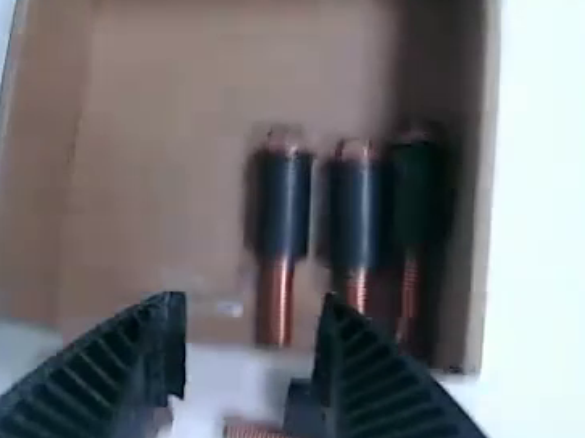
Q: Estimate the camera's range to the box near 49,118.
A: 0.254 m.
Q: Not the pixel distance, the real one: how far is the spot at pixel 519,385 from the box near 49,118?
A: 0.183 m.
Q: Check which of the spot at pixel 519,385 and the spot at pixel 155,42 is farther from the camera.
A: The spot at pixel 155,42.
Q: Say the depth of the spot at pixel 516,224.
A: 0.248 m.
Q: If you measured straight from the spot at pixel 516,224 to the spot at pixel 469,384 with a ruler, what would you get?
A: 0.055 m.
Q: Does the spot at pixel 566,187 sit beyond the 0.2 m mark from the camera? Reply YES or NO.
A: YES.
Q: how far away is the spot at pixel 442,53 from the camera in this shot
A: 0.261 m.
